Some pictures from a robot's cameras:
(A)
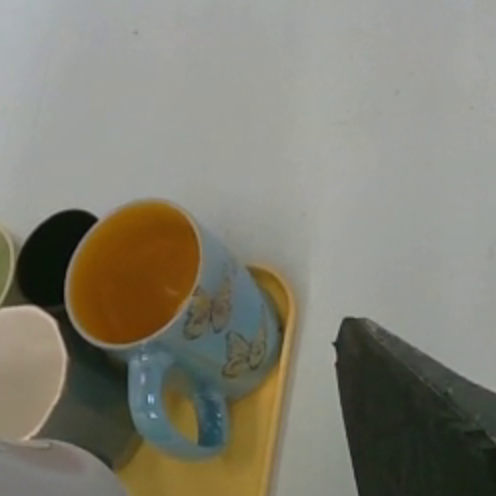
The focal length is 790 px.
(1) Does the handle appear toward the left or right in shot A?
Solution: Left.
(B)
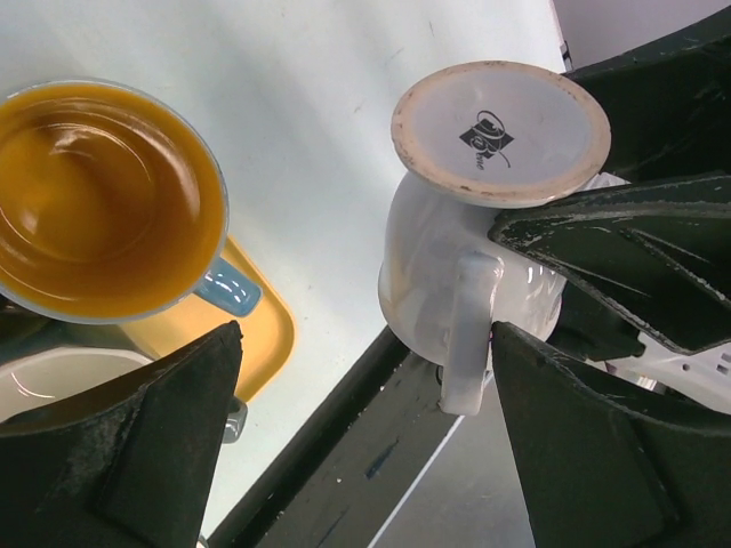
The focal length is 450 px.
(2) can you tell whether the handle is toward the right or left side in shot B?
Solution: Right.
